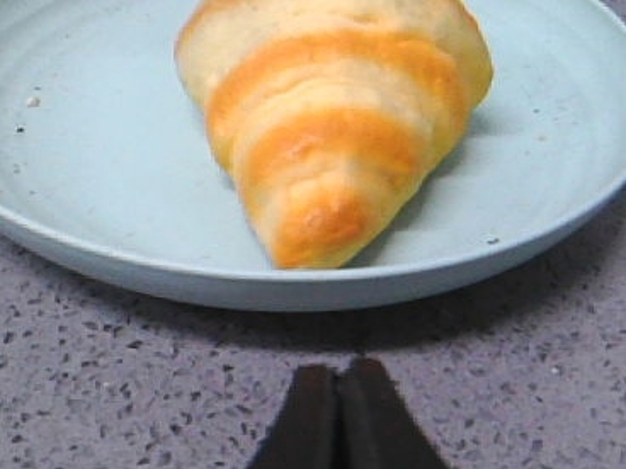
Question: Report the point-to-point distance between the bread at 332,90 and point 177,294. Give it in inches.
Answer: 2.3 inches.

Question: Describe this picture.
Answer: A golden-brown, crescent-style bread roll sits on a pale blue plate on a speckled surface, with dark gripper tips at the bottom edge.

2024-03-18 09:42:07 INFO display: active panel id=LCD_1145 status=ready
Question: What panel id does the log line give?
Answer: LCD_1145

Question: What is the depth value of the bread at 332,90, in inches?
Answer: 7.5 inches.

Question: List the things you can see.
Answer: Bread roll, plate, speckled countertop, dark gripper tips

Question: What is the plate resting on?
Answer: The plate is resting on a speckled grey-purple countertop.

